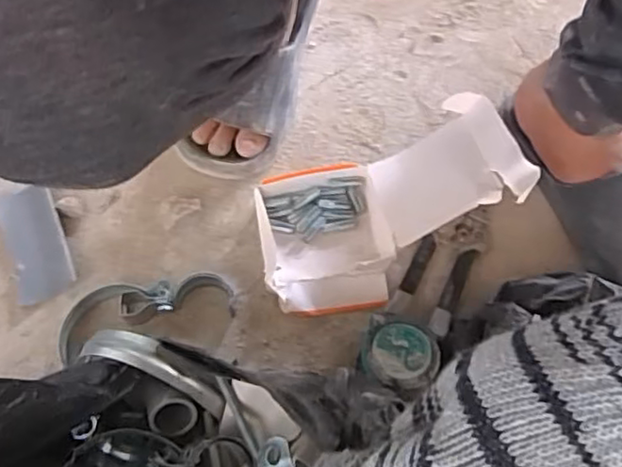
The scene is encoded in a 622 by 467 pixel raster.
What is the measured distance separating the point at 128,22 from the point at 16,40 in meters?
0.036

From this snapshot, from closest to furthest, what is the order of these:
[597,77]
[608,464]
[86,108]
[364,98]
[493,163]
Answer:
[608,464] → [86,108] → [597,77] → [493,163] → [364,98]

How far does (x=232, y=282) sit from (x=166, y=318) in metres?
0.067

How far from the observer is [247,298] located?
0.588 m

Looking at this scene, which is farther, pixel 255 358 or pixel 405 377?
pixel 255 358

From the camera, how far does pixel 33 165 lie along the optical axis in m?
0.252

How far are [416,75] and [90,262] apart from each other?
397 millimetres

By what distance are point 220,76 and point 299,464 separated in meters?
0.268

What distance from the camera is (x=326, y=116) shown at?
0.688 m

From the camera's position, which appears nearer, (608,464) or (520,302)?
(608,464)

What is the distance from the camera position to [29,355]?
1.861ft

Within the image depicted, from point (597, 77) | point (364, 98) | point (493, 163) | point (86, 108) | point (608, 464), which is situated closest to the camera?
point (608, 464)

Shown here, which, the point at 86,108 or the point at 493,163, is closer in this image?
the point at 86,108

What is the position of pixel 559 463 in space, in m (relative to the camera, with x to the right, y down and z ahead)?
(0.063, 0.058, 0.162)

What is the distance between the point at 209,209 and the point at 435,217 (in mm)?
225

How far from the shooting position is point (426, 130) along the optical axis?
2.209 ft

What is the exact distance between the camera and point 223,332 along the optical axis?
57.3cm

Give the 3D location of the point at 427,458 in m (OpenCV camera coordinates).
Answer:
(0.032, 0.062, 0.177)

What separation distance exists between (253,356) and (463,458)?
0.404 metres

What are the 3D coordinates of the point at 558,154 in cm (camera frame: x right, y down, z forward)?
(22.0, -7.0, 57.3)

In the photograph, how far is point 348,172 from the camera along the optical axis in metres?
0.627

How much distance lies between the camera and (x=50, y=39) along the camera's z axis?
0.208 m

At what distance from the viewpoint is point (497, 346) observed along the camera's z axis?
0.647 ft
